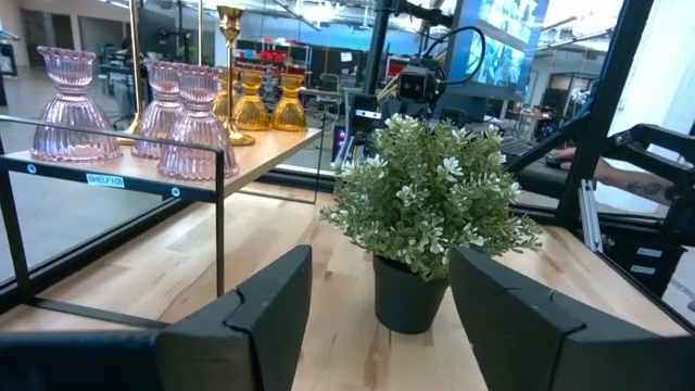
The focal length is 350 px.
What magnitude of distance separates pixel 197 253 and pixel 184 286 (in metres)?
0.056

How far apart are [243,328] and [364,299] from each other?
11.70 inches

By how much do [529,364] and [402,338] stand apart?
0.829 feet

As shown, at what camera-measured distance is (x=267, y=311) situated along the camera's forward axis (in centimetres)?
6.6

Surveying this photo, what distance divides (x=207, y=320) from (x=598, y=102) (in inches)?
29.73

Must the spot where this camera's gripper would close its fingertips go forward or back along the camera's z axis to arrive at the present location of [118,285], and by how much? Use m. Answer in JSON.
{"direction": "forward", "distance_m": 0.211}

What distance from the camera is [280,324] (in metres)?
0.074

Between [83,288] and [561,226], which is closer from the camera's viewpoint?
[83,288]

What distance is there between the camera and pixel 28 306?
288mm

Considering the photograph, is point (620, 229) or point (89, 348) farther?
point (620, 229)

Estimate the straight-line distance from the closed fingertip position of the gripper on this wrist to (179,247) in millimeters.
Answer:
342

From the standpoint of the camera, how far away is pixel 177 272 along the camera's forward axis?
1.138ft

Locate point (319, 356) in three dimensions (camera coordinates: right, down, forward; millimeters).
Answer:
(-24, 124, 276)

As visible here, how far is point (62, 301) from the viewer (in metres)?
0.294

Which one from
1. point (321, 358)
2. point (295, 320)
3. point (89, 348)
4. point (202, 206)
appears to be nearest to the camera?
point (89, 348)

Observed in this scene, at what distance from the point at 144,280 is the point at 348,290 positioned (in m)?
0.194

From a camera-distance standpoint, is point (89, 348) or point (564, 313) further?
point (564, 313)

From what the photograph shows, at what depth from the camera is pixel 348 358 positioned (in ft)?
0.907

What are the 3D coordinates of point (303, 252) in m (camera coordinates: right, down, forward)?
(-0.013, 0.015, 0.099)

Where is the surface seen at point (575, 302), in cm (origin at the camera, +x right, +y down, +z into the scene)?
(4.5, 2.1, 7.0)

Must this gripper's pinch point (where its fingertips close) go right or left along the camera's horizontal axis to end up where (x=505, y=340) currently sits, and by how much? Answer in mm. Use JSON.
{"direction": "right", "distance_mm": 23}

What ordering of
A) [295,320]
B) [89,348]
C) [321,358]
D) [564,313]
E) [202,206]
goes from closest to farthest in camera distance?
1. [89,348]
2. [564,313]
3. [295,320]
4. [321,358]
5. [202,206]

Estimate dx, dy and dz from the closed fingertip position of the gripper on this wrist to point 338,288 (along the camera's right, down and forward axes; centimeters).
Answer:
(-2.3, 7.1, 24.6)

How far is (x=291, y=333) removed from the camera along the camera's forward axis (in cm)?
8.3

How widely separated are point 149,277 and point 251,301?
0.322 meters

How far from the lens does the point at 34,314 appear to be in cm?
28.0

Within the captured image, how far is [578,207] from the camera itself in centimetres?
63.0
